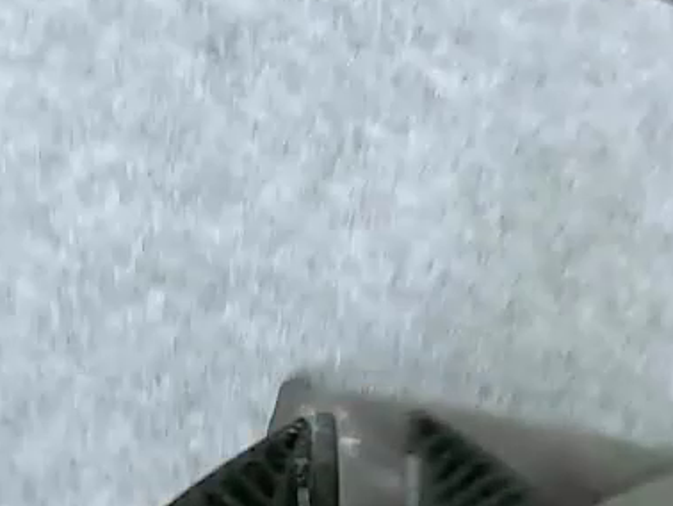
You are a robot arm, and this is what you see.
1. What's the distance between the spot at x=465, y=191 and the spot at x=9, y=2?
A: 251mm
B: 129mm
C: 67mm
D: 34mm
B
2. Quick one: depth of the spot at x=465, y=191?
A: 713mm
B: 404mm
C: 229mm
C
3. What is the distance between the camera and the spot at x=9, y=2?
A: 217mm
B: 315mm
A
